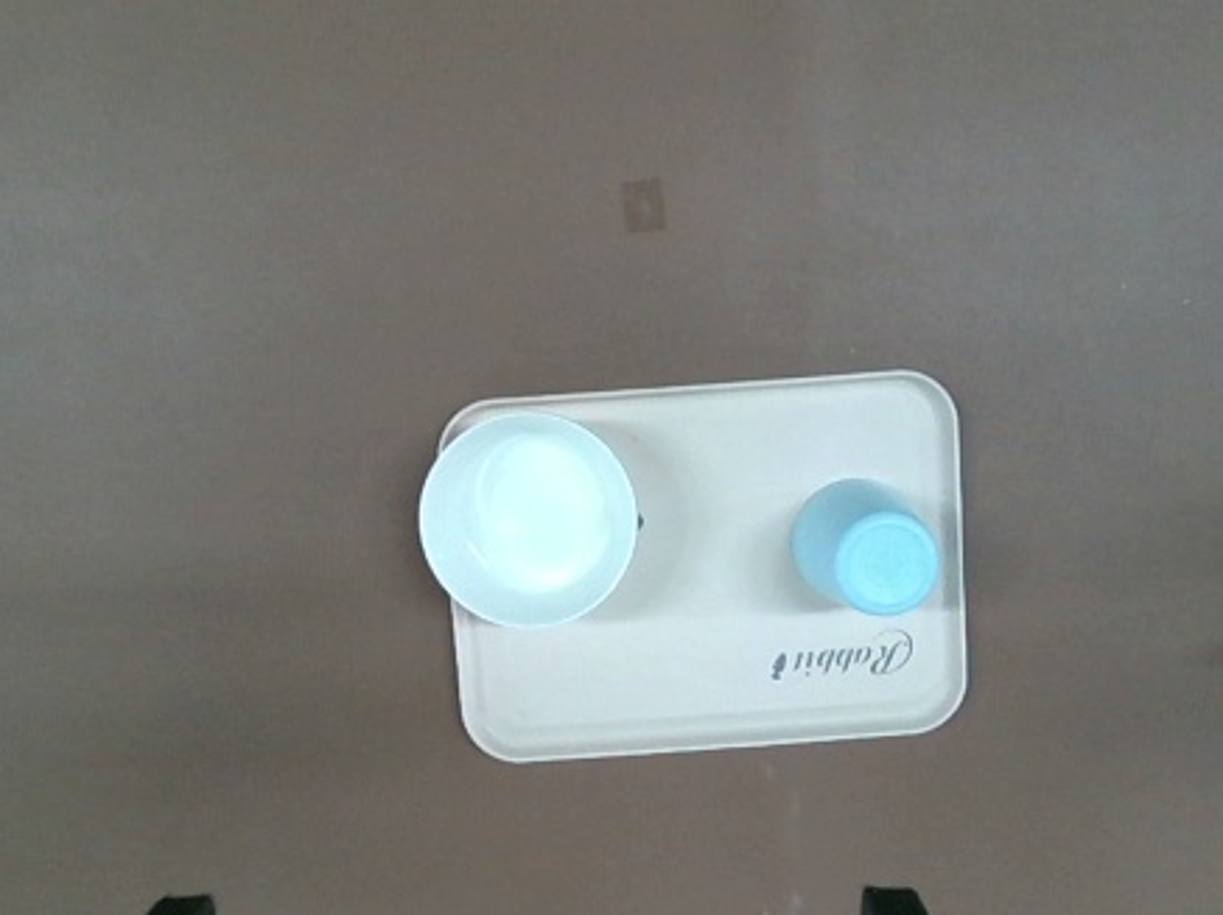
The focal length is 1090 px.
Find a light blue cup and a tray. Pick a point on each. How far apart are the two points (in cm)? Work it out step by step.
Light blue cup: at (863, 547), depth ≈ 55.9 cm
Tray: at (712, 650), depth ≈ 65.8 cm
Difference in the image plane ≈ 9.6 cm
Depth difference = 65.8 − 55.9 = 9.9 cm
Distance = √(difference in the image plane² + depth difference²) = √(9.6² + 9.9²) = 13.8 cm
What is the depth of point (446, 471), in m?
0.597
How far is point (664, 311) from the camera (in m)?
0.636
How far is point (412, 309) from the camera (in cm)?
63.5
